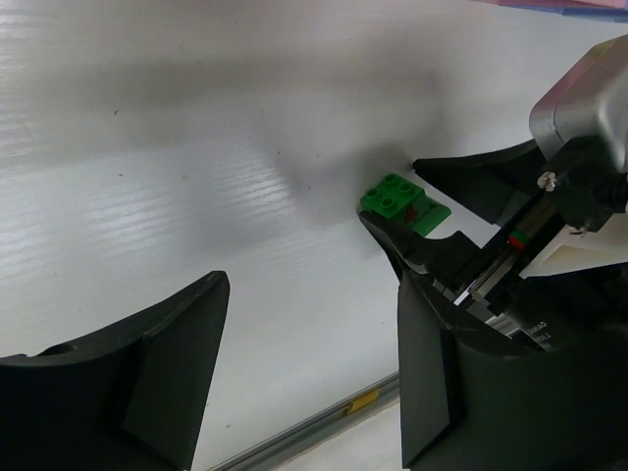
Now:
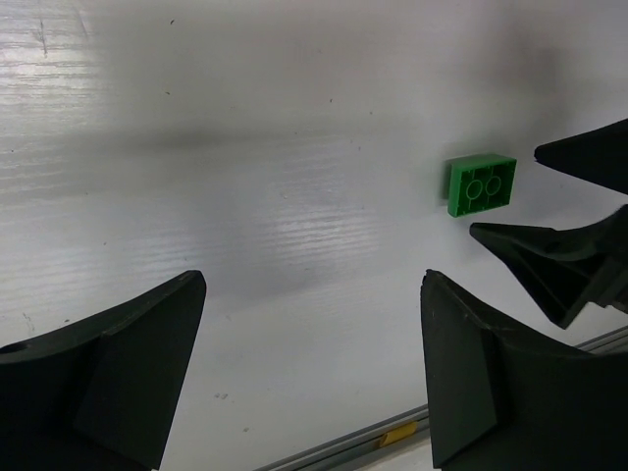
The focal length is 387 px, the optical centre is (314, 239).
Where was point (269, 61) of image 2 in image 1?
[218, 128]
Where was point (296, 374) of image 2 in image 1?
[270, 373]
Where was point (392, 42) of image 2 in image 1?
[335, 90]
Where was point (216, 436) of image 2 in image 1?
[205, 432]
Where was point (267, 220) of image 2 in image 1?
[231, 260]
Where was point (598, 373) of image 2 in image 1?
on the gripper
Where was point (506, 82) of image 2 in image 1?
[446, 105]
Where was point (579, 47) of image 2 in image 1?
[513, 63]
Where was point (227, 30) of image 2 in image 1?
[175, 108]
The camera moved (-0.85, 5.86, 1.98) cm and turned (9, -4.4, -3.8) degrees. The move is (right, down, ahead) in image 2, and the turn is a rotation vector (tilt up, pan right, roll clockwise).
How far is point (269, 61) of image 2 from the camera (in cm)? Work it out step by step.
Same point in image 1: (218, 128)
Lens distortion: small
Without the rotation = (218, 128) rotated by (-9, 4.4, 3.8) degrees = (257, 188)
Disparity in y = 188 - 61 = 127 px
Pixels from centre = 188 - 239 = -51 px
Depth = (focal length · move down - pixels from centre · move ahead) / disparity = (387 · 5.86 - (-51) · 1.98) / 127 = (2267.82 - (-100.98)) / 127 = 2368.8 / 127 = 18.7 cm
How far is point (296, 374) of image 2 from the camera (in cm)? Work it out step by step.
Same point in image 1: (270, 373)
Lens distortion: small
Without the rotation = (270, 373) rotated by (-9, 4.4, 3.8) degrees = (286, 442)
Disparity in y = 442 - 374 = 68 px
Pixels from centre = 442 - 239 = 203 px
Depth = (focal length · move down - pixels from centre · move ahead) / disparity = (387 · 5.86 - 203 · 1.98) / 68 = (2267.82 - 401.94) / 68 = 1865.88 / 68 = 27.4 cm
